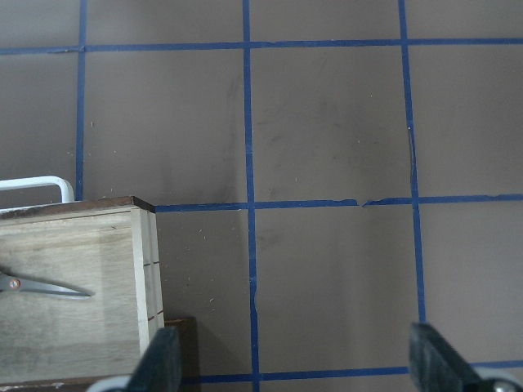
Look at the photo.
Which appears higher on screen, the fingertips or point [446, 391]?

In the camera image, the fingertips appear higher than point [446, 391].

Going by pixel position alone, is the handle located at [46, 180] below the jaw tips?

No.

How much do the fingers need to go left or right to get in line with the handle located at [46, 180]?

It comes to 23.6 cm to the left.

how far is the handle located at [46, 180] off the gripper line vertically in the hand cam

You need 5.1 cm up.

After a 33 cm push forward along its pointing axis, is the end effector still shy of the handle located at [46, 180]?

No

